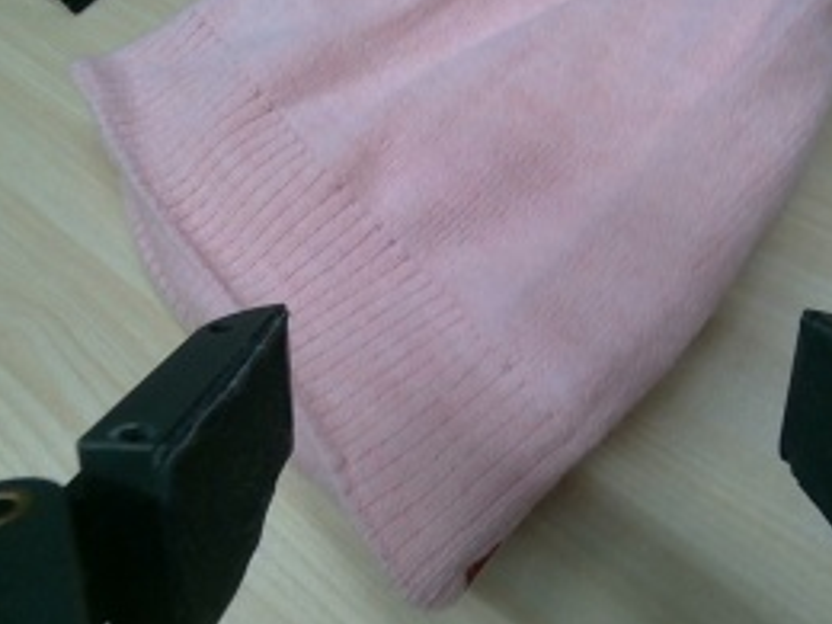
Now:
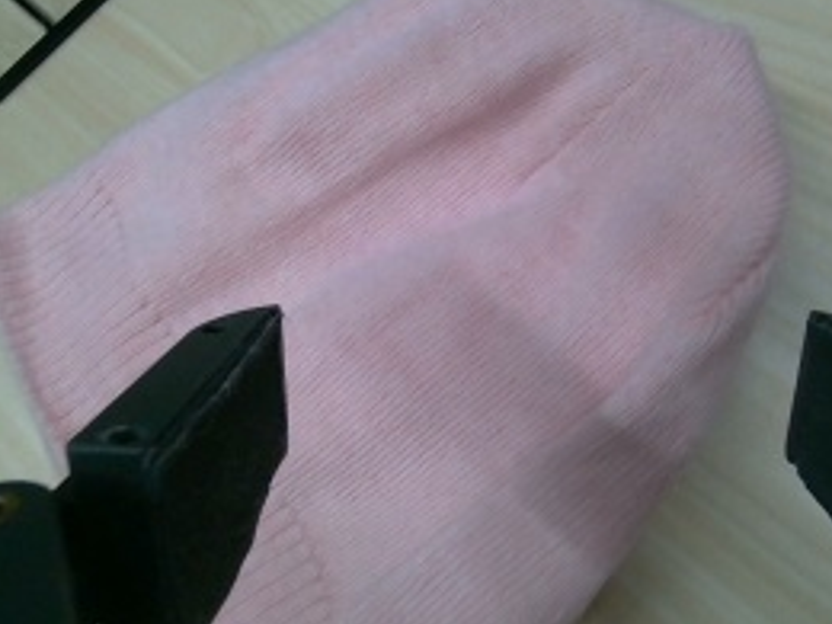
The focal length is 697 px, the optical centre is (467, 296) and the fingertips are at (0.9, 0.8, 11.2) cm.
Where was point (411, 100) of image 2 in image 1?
out of view
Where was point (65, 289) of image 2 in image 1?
[172, 102]
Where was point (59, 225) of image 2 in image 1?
[161, 58]
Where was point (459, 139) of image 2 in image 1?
out of view
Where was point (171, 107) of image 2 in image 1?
out of view
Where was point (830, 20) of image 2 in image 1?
out of view
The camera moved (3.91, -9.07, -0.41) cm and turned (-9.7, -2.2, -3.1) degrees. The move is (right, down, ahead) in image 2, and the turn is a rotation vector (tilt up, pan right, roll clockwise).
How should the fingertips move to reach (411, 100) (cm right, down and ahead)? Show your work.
In image 1: out of view, so can't triangulate
Depth by eye ≈ 17.9 cm
Right of the camera = (x - centre x) · depth / focal length = (411 - 467) · 17.9 / 697 = -1.4 cm
Down from the camera = (y - centre y) · depth / focal length = (100 - 296) · 17.9 / 697 = -5.0 cm
Offset = (right, down, depth) - fingertips = (-1.4, -5.0, 17.9) - (0.9, 0.8, 11.2) = (-2.3, -5.8, 6.7) cm
Between the fingers? no
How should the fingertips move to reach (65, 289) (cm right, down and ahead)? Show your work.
In image 1: (172, 102)
Lens distortion: small
Without the rotation = (172, 102) rotated by (9.7, 2.2, 3.1) degrees = (199, -45)
Disparity in y = -45 - 289 = -334 px
Pixels from centre = -45 - 296 = -341 px
Depth = (focal length · move down - pixels from centre · move ahead) / disparity = (697 · (-9.07) - (-341) · (-0.41)) / (-334) = (-6321.79 - 139.81) / (-334) = -6461.6 / (-334) = 19.3 cm
Right of the camera = (x - centre x) · depth / focal length = (65 - 467) · 19.3 / 697 = -11.1 cm
Down from the camera = (y - centre y) · depth / focal length = (289 - 296) · 19.3 / 697 = -0.2 cm
Offset = (right, down, depth) - fingertips = (-11.1, -0.2, 19.3) - (0.9, 0.8, 11.2) = (-12.0, -1.0, 8.1) cm
Between the fingers? no
